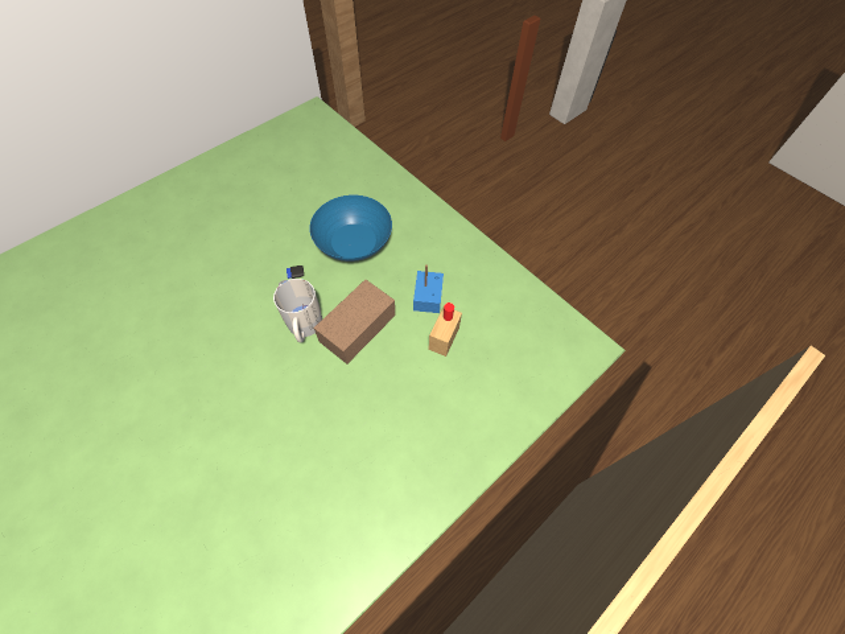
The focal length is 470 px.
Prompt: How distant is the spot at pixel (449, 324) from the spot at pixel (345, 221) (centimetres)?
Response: Around 36.9 centimeters

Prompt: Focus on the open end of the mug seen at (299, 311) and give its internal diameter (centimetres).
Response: Around 7.0 centimeters

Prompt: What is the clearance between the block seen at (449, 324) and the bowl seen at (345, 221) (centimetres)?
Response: Around 18.9 centimeters

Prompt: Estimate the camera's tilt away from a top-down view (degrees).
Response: Around 30 degrees

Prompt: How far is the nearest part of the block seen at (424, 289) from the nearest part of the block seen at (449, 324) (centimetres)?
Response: Around 1.9 centimeters

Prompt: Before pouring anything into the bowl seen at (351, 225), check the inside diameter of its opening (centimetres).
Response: Around 17.1 centimeters

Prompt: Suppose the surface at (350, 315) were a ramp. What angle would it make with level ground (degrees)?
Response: Around 0 degrees

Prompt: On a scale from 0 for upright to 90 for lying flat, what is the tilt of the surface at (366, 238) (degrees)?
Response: Around 90 degrees

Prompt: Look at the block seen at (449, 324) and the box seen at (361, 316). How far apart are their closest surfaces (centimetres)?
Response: Around 9.0 centimeters

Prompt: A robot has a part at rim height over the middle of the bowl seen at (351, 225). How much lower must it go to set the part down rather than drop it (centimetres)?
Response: Around 5.1 centimeters

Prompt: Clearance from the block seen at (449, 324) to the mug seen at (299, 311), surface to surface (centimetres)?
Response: Around 21.5 centimeters

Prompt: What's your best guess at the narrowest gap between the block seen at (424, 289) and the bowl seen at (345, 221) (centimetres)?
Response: Around 9.0 centimeters

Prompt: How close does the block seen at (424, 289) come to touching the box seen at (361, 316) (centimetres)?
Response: Around 3.7 centimeters

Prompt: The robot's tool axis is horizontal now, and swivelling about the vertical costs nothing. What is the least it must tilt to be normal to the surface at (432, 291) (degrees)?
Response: Around 89 degrees

